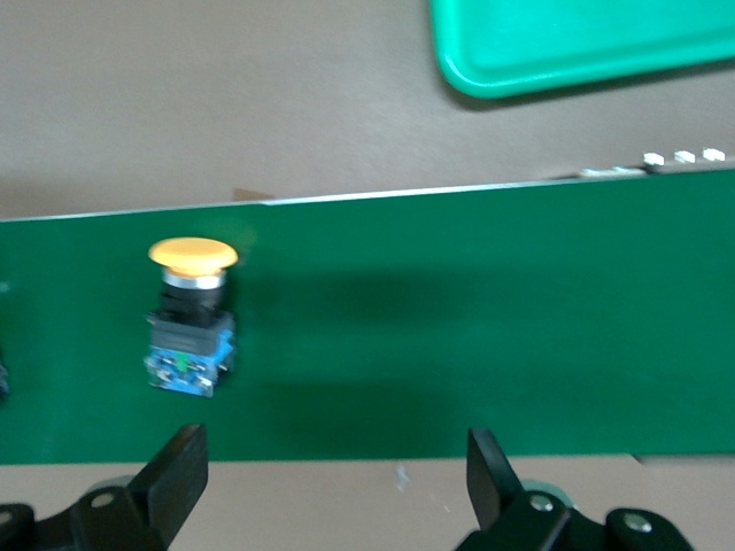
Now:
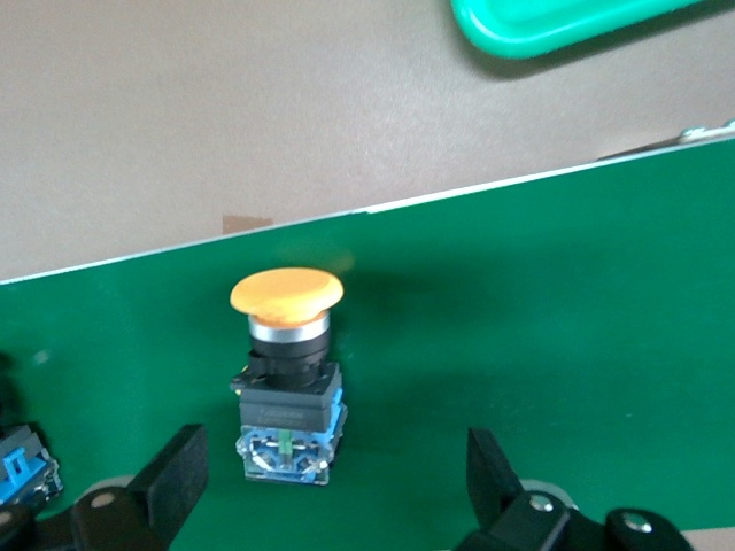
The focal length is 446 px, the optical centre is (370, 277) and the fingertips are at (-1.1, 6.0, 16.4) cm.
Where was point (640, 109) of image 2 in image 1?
[569, 148]
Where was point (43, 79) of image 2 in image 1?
[97, 56]
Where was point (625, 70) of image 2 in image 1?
[562, 117]
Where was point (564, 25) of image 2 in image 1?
[522, 78]
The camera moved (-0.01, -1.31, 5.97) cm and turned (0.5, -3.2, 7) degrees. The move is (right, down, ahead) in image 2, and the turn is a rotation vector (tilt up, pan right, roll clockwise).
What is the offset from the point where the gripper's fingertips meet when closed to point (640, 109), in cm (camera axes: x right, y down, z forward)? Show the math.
In image 1: (569, 148)
Lens distortion: small
Without the rotation = (569, 148) rotated by (-0.5, 3.2, -7) degrees = (581, 124)
Parallax in x = 581 - 640 = -59 px
Pixels from centre = 581 - 370 = 211 px
Depth = (focal length × move right - pixels from centre × move ahead) / parallax = (446 × (-0.01) - 211 × 5.97) / (-59) = (-4.46 - 1259.67) / (-59) = -1264.13 / (-59) = 21.4 cm
Right of the camera ≈ 13.1 cm
Down from the camera ≈ -8.2 cm
From the fingertips = (right, down, depth) - fingertips = (13.1, -8.2, 21.4) - (-1.1, 6.0, 16.4) = (14.2, -14.2, 5.0) cm
Between the fingers? no
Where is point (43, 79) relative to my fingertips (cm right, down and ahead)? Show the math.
In image 1: (97, 56)
Lens distortion: small
Without the rotation = (97, 56) rotated by (-0.5, 3.2, -7) degrees = (108, 100)
Parallax in x = 108 - 43 = 65 px
Pixels from centre = 108 - 370 = -262 px
Depth = (focal length × move right - pixels from centre × move ahead) / parallax = (446 × (-0.01) - (-262) × 5.97) / 65 = (-4.46 - (-1564.14)) / 65 = 1559.68 / 65 = 24.0 cm
Right of the camera ≈ -17.8 cm
Down from the camera ≈ -10.8 cm
From the fingertips = (right, down, depth) - fingertips = (-17.8, -10.8, 24.0) - (-1.1, 6.0, 16.4) = (-16.7, -16.8, 7.6) cm
Between the fingers? no
